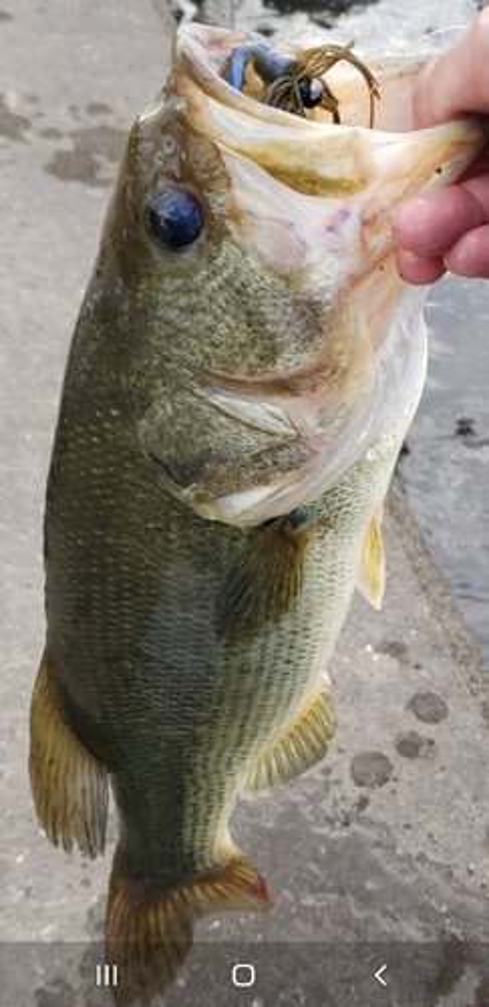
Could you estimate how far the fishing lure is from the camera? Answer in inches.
The estimated depth of the fishing lure from the camera is 21.5 in.
